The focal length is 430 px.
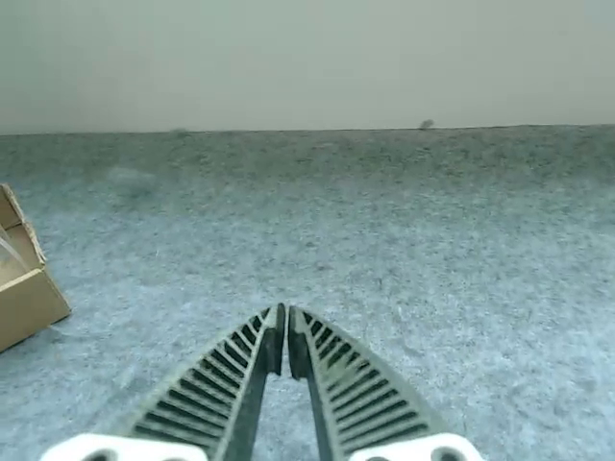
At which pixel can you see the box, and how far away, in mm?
[24, 289], 256 mm

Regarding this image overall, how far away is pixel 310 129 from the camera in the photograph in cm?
46.2

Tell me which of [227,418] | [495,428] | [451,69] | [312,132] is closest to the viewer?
[227,418]

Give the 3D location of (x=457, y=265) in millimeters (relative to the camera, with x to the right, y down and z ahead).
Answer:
(91, 23, 283)

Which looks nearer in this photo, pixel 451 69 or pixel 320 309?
pixel 320 309

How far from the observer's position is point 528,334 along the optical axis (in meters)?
0.237

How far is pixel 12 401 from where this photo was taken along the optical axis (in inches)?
9.35

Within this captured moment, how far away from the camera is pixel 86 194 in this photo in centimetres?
40.5

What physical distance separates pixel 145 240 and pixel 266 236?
9.7cm

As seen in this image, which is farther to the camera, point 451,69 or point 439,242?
point 451,69

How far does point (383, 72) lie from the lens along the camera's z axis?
0.412 metres

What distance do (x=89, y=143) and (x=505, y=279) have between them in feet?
1.486

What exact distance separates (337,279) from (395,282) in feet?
0.122

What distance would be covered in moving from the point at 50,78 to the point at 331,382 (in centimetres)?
53.1

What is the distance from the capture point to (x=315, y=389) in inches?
3.81

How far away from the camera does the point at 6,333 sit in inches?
10.25

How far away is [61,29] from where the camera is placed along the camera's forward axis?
44.4cm

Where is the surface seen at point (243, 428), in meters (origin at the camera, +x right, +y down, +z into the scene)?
(-0.016, 0.041, 0.090)
